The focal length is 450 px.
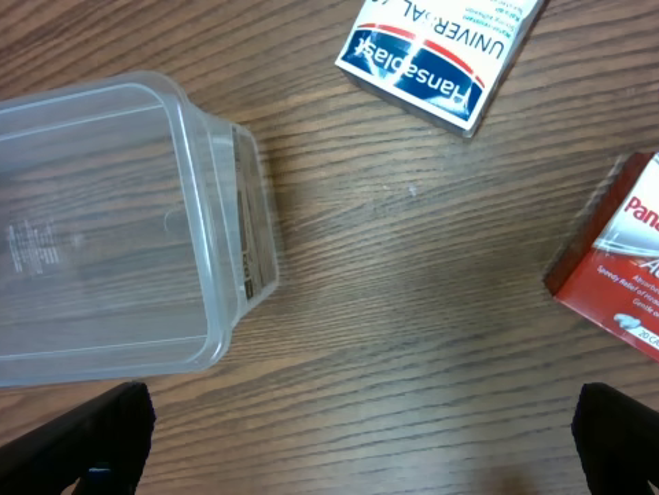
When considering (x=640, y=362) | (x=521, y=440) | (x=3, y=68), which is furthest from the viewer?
(x=3, y=68)

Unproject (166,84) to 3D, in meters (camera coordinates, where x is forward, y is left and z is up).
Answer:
(0.190, 0.068, 0.068)

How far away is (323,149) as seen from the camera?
0.276 metres

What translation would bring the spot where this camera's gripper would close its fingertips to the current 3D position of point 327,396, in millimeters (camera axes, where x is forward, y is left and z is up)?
(206, 7, -66)

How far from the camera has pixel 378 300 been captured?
0.924 ft

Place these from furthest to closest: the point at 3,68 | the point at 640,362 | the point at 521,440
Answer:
the point at 3,68 > the point at 521,440 > the point at 640,362

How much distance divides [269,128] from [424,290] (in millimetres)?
141

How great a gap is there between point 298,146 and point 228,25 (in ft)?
0.286

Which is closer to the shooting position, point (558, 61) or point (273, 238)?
point (558, 61)

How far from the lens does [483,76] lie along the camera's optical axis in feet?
0.688

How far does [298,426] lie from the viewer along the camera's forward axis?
1.018ft

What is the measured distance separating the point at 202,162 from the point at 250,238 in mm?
57

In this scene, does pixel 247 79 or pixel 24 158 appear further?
pixel 24 158

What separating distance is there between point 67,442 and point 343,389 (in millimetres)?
238

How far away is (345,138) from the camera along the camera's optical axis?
0.272 m

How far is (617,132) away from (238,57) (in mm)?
227

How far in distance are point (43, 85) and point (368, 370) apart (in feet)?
0.983

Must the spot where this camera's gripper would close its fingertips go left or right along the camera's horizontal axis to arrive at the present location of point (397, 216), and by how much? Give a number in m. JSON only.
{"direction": "right", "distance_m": 0.036}

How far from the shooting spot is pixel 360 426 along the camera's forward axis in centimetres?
29.8

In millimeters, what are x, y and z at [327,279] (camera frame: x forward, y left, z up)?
(288, 1, -21)

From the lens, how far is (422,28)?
216 millimetres

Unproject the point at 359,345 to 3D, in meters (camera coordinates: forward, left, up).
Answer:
(0.289, -0.020, -0.064)

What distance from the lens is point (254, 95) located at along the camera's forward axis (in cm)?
28.3

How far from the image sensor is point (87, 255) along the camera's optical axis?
333 millimetres

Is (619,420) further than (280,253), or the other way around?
(280,253)

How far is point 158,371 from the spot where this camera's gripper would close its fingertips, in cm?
14.1

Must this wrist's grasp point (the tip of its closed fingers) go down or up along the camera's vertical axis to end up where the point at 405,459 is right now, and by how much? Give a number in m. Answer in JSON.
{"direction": "down", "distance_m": 0.106}
